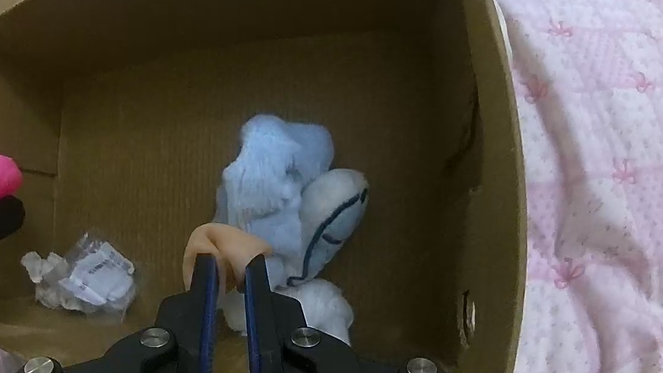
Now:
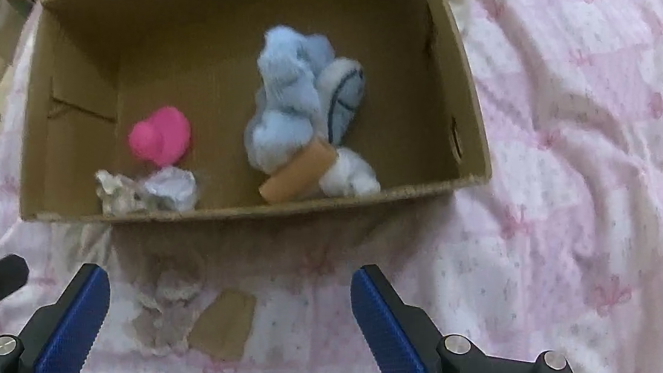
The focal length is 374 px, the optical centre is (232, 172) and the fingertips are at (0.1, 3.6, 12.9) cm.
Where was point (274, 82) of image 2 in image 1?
[243, 211]
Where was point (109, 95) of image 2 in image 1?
[48, 142]
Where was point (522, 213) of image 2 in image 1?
out of view
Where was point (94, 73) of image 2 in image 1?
[30, 116]
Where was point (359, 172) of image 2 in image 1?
[332, 319]
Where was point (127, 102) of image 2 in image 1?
[70, 152]
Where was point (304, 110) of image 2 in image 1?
[277, 252]
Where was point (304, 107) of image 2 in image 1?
[277, 249]
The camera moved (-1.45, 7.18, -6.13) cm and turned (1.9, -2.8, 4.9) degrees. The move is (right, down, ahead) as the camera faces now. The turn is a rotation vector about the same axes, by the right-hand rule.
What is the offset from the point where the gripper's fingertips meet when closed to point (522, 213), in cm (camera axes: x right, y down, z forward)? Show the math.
In image 1: out of view, so can't triangulate
Depth by eye ≈ 17.1 cm
Right of the camera ≈ 17.1 cm
Down from the camera ≈ 2.4 cm
From the fingertips = (right, down, depth) - fingertips = (17.1, 2.4, 17.1) - (0.1, 3.6, 12.9) = (17.0, -1.2, 4.2) cm
Would closing now pinch that exact spot? no
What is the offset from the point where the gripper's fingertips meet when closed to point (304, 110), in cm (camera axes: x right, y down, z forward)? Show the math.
In image 1: (277, 252)
Lens distortion: small
Without the rotation = (277, 252) rotated by (-1.9, 2.8, -4.9) degrees = (303, 261)
Parallax in y = 261 - 110 = 151 px
Pixels from centre = 261 - 172 = 89 px
Depth = (focal length · move down - pixels from centre · move ahead) / parallax = (374 · 7.18 - 89 · (-6.13)) / 151 = (2685.32 - (-545.57)) / 151 = 3230.89 / 151 = 21.4 cm
Right of the camera = (x - centre x) · depth / focal length = (304 - 232) · 21.4 / 374 = 4.1 cm
Down from the camera = (y - centre y) · depth / focal length = (110 - 172) · 21.4 / 374 = -3.5 cm
From the fingertips = (right, down, depth) - fingertips = (4.1, -3.5, 21.4) - (0.1, 3.6, 12.9) = (4.0, -7.1, 8.5) cm
Would closing now pinch that exact spot? no
